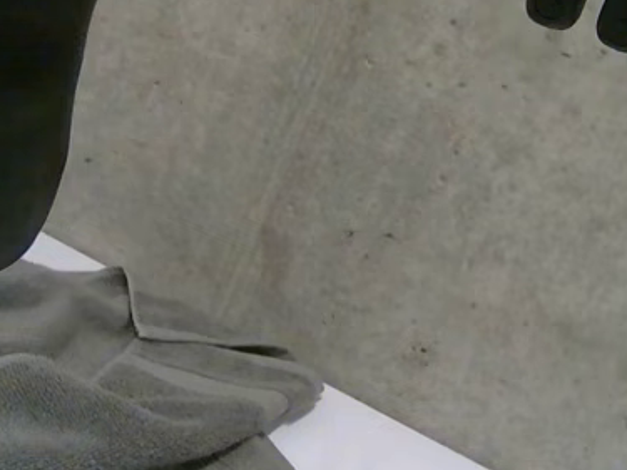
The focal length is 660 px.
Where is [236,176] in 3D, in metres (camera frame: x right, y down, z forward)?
(-0.080, -0.062, 0.699)

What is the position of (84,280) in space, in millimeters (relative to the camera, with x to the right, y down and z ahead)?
(-211, 41, 630)

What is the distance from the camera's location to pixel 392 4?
621mm

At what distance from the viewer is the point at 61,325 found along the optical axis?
0.536 metres

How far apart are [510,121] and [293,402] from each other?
0.324 meters

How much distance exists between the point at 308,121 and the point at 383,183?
100 mm

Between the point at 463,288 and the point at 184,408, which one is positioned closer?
the point at 184,408

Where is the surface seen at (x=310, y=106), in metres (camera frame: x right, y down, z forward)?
(-0.003, -0.131, 0.662)

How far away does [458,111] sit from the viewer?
2.017ft

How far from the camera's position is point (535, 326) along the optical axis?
0.619 m

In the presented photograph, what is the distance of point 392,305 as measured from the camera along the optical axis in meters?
0.663

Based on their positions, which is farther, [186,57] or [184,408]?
[186,57]

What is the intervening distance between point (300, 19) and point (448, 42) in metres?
0.153

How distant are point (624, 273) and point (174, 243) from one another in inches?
18.07

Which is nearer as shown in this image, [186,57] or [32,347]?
[32,347]

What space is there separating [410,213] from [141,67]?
0.332 meters

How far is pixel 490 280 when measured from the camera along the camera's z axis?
628 millimetres

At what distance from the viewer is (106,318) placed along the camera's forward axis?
0.579 meters

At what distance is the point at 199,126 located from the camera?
705 mm

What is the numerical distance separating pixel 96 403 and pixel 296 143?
34.9 centimetres

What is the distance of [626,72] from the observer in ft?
1.843
